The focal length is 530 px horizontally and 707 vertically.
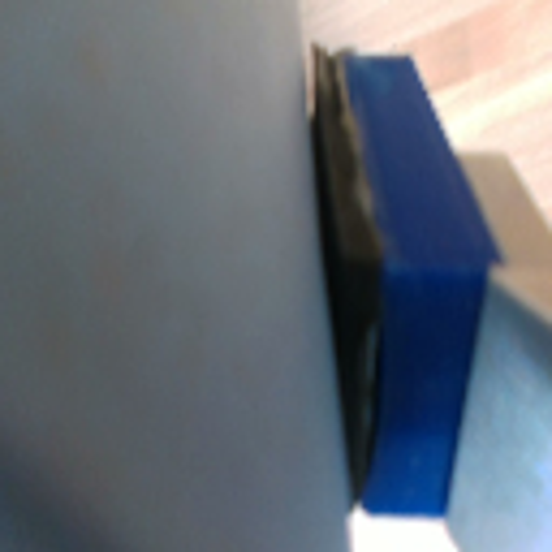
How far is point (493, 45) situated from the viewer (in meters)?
0.392

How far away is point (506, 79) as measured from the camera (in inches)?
15.76

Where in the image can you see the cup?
[420, 282]

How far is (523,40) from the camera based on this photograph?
0.388 metres

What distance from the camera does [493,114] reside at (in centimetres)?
41.2

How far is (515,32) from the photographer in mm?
386

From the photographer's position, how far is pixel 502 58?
39.4 cm

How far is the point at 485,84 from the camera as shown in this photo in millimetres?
403
